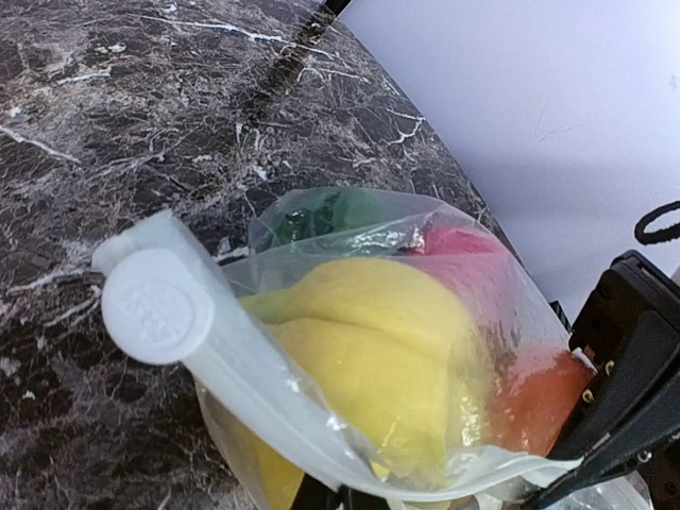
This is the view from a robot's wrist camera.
<question>In this image, is pixel 56,389 over 8.7 centimeters away from the camera?</question>
<answer>Yes</answer>
<question>Is the camera closer to pixel 371,166 than to pixel 224,223?</question>
<answer>No</answer>
<question>Tell me the distance between the camera and pixel 205,61.</question>
<answer>28.5 centimeters</answer>
<question>camera to pixel 611,120 longer than camera to pixel 434,23?</question>
<answer>No</answer>
<question>Compute the norm of the vector from pixel 434,23 to pixel 371,166.</question>
<answer>40.2 centimeters</answer>
